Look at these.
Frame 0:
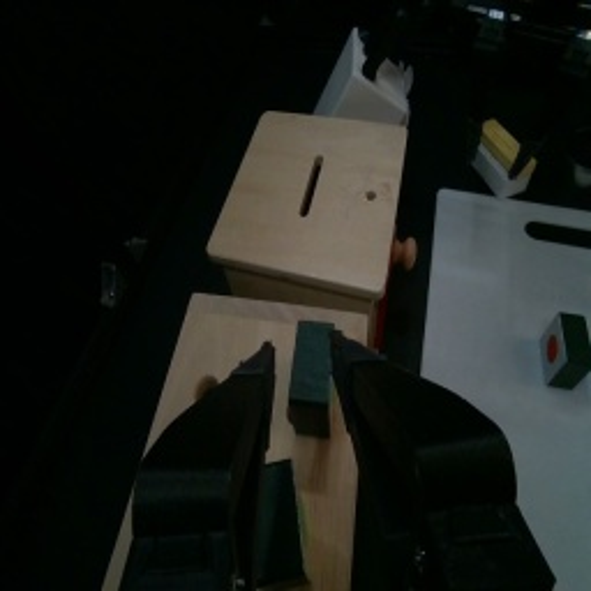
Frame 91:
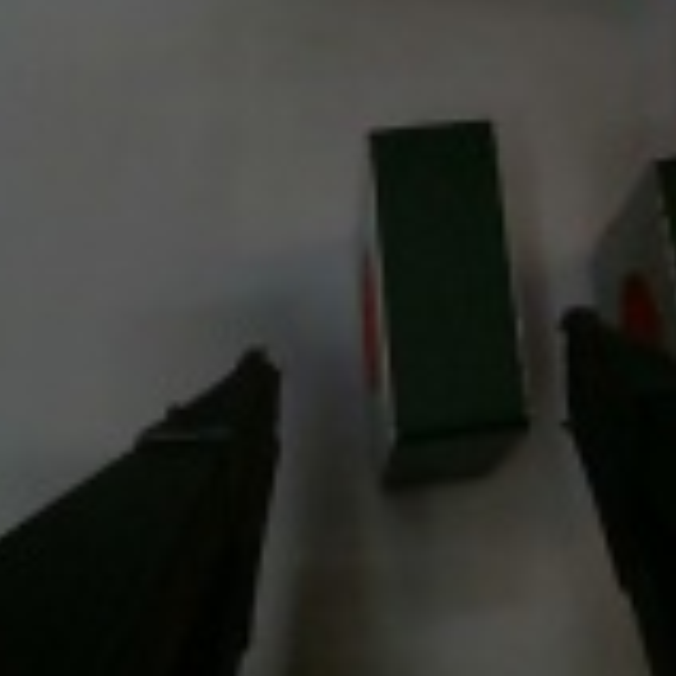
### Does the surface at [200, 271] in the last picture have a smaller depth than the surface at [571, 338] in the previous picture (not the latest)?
yes

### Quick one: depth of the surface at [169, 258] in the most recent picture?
16.3 centimetres

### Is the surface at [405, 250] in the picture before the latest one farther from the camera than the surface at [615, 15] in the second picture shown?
yes

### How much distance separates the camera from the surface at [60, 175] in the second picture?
16.6 centimetres

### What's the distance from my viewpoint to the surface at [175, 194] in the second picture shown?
16.5 centimetres

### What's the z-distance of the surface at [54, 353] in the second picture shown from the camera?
16.0 centimetres

